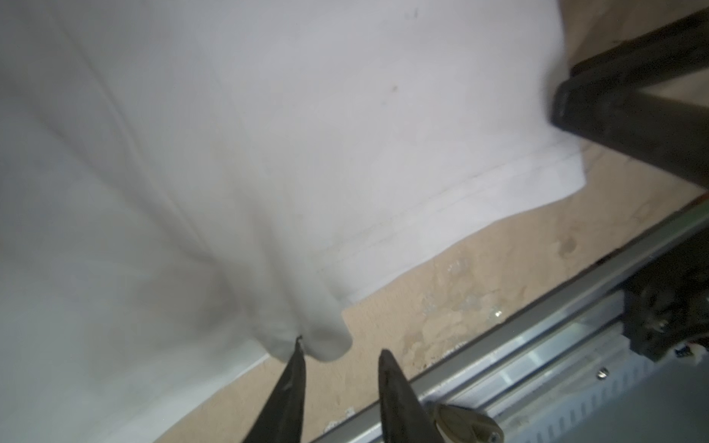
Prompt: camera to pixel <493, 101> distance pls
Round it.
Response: Somewhere near 11cm.

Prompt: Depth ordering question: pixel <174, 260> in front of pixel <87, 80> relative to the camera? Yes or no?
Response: No

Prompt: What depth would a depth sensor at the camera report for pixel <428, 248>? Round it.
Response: About 13cm.

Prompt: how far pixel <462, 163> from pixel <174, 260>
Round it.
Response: ~12cm

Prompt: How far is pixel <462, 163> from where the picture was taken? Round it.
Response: The camera is 11cm from pixel <462, 163>.

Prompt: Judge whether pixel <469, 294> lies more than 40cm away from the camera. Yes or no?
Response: No

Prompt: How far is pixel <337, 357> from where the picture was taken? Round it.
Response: 13cm from the camera.

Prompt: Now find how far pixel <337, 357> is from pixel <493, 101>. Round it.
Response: Estimated: 13cm.

